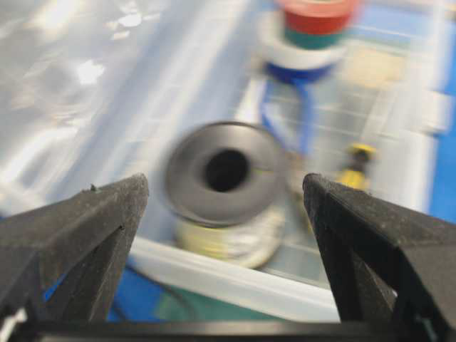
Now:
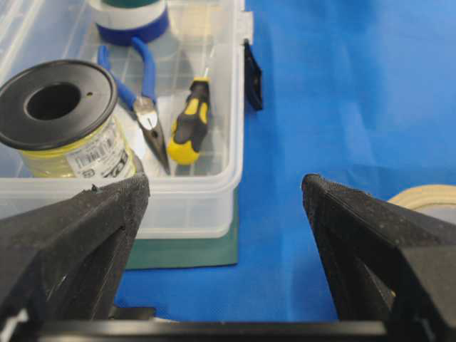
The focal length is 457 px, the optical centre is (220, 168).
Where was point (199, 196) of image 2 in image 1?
hidden
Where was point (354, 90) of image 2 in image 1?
out of view
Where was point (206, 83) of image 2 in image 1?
[371, 153]
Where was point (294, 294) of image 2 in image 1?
out of view
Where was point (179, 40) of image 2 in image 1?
[346, 88]
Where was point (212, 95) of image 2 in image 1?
[376, 172]
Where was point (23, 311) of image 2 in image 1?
on the gripper
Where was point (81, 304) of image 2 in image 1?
on the gripper
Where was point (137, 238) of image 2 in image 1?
[268, 314]
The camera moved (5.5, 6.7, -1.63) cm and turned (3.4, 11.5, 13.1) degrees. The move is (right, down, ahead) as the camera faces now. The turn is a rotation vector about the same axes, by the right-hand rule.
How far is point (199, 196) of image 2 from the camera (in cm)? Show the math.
Same point in image 1: hidden, so can't triangulate
Depth ≈ 27.4 cm
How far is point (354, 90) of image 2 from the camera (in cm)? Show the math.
Same point in image 1: out of view, so can't triangulate
Depth ≈ 41.9 cm
